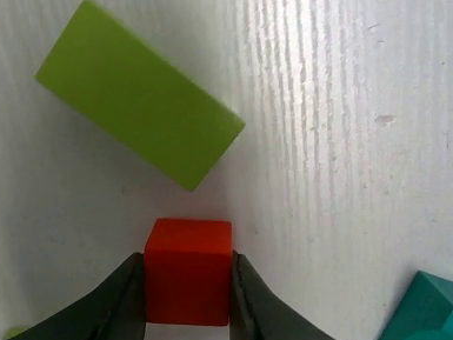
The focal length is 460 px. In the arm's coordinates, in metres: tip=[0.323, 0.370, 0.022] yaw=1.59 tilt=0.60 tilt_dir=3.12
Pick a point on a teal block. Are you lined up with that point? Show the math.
Teal block: at (446, 313)
Going straight down, the gripper lands at: (189, 265)
Offset right in the picture ≈ 0.080 m
Offset up in the picture ≈ -0.011 m
Picture right, in the arm's axes = (cos(yaw), sin(yaw)) = (cos(1.59), sin(1.59)) = (-0.019, 1.000)
Picture up, in the arm's axes = (-sin(yaw), cos(yaw)) = (-1.000, -0.019)
Move = offset right * picture right + offset up * picture up = 0.080 * (-0.019, 1.000) + (-0.011) * (-1.000, -0.019) = (0.009, 0.080) m
Goal = tip + move = (0.323, 0.370) + (0.009, 0.080) = (0.332, 0.450) m
Length of the move = sqrt(0.009^2 + 0.080^2) = 0.081 m
Lined up (within 0.02 m)? 0.081 >= 0.02, so no
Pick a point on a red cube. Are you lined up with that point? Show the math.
Red cube: at (187, 278)
Going straight down, the gripper lands at: (189, 265)
Offset right in the picture ≈ 0.000 m
Offset up in the picture ≈ 0.003 m
Picture right, in the arm's axes = (cos(yaw), sin(yaw)) = (cos(1.59), sin(1.59)) = (-0.019, 1.000)
Picture up, in the arm's axes = (-sin(yaw), cos(yaw)) = (-1.000, -0.019)
Move = offset right * picture right + offset up * picture up = 0.000 * (-0.019, 1.000) + 0.003 * (-1.000, -0.019) = (-0.003, 0.000) m
Goal = tip + move = (0.323, 0.370) + (-0.003, 0.000) = (0.320, 0.370) m
Length of the move = sqrt((-0.003)^2 + 0.000^2) = 0.003 m
Lined up (within 0.02 m)? 0.003 < 0.02, so yes
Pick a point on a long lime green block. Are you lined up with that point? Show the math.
Long lime green block: at (140, 112)
Going straight down, the gripper lands at: (189, 265)
Offset right in the picture ≈ -0.011 m
Offset up in the picture ≈ 0.049 m
Picture right, in the arm's axes = (cos(yaw), sin(yaw)) = (cos(1.59), sin(1.59)) = (-0.019, 1.000)
Picture up, in the arm's axes = (-sin(yaw), cos(yaw)) = (-1.000, -0.019)
Move = offset right * picture right + offset up * picture up = -0.011 * (-0.019, 1.000) + 0.049 * (-1.000, -0.019) = (-0.049, -0.012) m
Goal = tip + move = (0.323, 0.370) + (-0.049, -0.012) = (0.274, 0.358) m
Length of the move = sqrt((-0.049)^2 + (-0.012)^2) = 0.050 m
Lined up (within 0.02 m)? 0.050 >= 0.02, so no
